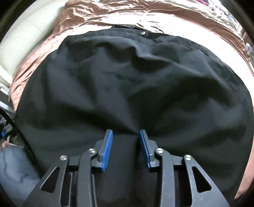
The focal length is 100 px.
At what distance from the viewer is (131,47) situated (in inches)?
6.02

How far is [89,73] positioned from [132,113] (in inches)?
3.61

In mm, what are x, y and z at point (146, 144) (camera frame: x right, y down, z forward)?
(20, 34, 87)

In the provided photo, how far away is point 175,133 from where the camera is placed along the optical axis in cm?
11.2

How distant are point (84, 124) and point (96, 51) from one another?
0.133 meters

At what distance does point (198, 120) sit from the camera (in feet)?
0.357

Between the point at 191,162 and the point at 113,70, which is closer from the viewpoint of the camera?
the point at 191,162

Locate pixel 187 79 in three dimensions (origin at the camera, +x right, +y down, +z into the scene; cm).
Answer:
(8.9, -4.1, 11.9)

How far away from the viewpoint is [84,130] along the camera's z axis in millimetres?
125

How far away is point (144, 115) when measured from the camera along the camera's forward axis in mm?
129

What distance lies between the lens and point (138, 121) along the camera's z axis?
128mm

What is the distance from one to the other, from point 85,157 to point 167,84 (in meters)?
0.129

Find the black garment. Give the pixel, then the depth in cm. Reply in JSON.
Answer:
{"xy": [127, 83], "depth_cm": 14.3}

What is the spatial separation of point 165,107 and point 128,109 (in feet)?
0.166

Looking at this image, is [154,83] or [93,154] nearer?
[93,154]

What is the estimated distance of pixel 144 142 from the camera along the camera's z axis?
91 mm

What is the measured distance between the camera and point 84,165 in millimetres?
58
